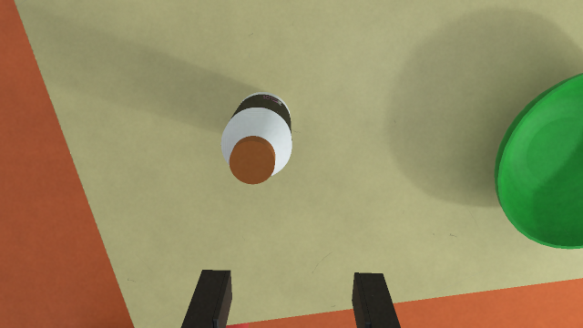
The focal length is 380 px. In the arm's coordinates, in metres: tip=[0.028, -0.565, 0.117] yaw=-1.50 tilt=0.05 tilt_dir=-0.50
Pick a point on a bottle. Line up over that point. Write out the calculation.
Bottle: pixel (258, 138)
Spot straight below the gripper: (289, 153)
Error right in the picture ≈ -0.021 m
Error up in the picture ≈ 0.020 m
Picture right, in the arm's axes = (cos(yaw), sin(yaw)) = (cos(-1.50), sin(-1.50)) = (0.071, -0.997)
Picture up, in the arm's axes = (-sin(yaw), cos(yaw)) = (0.997, 0.071)
Move = error right * picture right + error up * picture up = -0.021 * (0.071, -0.997) + 0.020 * (0.997, 0.071) = (0.018, 0.022) m
Goal = tip + move = (0.028, -0.565) + (0.018, 0.022) = (0.046, -0.543) m
Distance to move = sqrt(0.018^2 + 0.022^2) = 0.028 m
Lined up to begin with (within 0.02 m)? 0.028 >= 0.02, so no
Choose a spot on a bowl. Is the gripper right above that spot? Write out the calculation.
Bowl: pixel (545, 167)
Spot straight below the gripper: (289, 153)
Error right in the picture ≈ 0.263 m
Error up in the picture ≈ -0.042 m
Picture right, in the arm's axes = (cos(yaw), sin(yaw)) = (cos(-1.50), sin(-1.50)) = (0.071, -0.997)
Picture up, in the arm's axes = (-sin(yaw), cos(yaw)) = (0.997, 0.071)
Move = error right * picture right + error up * picture up = 0.263 * (0.071, -0.997) + (-0.042) * (0.997, 0.071) = (-0.023, -0.265) m
Goal = tip + move = (0.028, -0.565) + (-0.023, -0.265) = (0.005, -0.830) m
Distance to move = sqrt((-0.023)^2 + (-0.265)^2) = 0.266 m
Lined up (within 0.02 m)? 0.266 >= 0.02, so no
